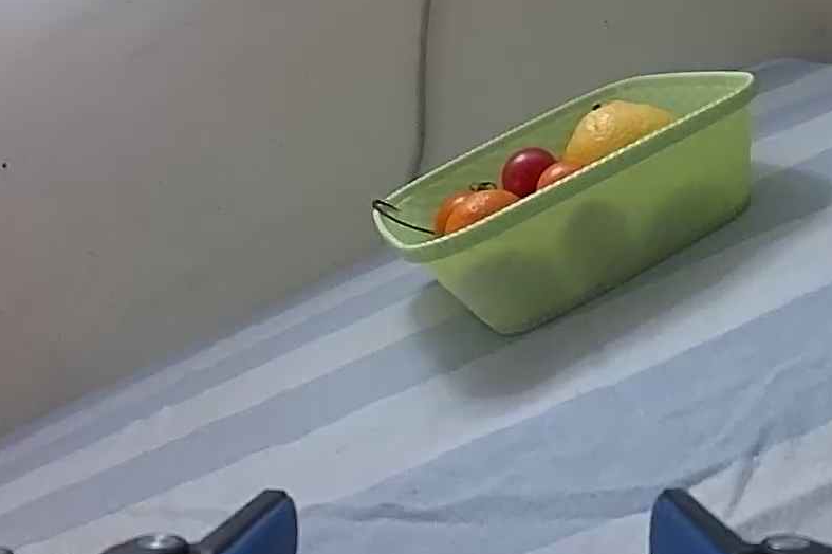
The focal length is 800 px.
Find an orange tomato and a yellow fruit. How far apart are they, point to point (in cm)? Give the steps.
Orange tomato: pixel (491, 200), depth ≈ 31.2 cm
Yellow fruit: pixel (608, 128), depth ≈ 31.8 cm
Offset in the image plane ≈ 5.8 cm
Depth offset = 31.8 - 31.2 = 0.6 cm
Straight-line distance = sqrt(offset in the image plane^2 + depth offset^2) = sqrt(5.8^2 + 0.6^2) = 5.8 cm
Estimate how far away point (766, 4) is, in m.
0.562
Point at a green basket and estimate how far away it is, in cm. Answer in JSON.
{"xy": [638, 204], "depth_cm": 30.3}
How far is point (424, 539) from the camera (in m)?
0.233
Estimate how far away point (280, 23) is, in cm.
55.8
